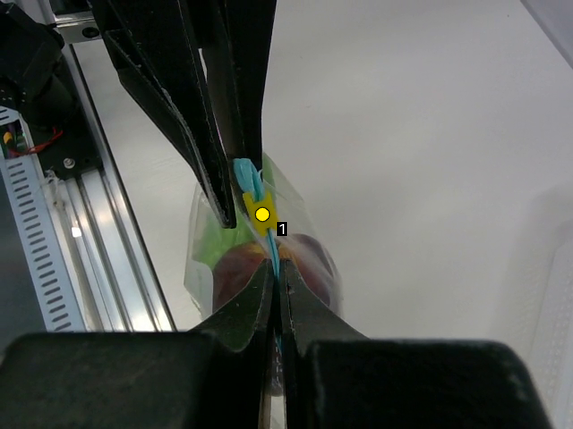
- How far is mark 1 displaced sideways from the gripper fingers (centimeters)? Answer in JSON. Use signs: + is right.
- {"right_cm": -0.4}
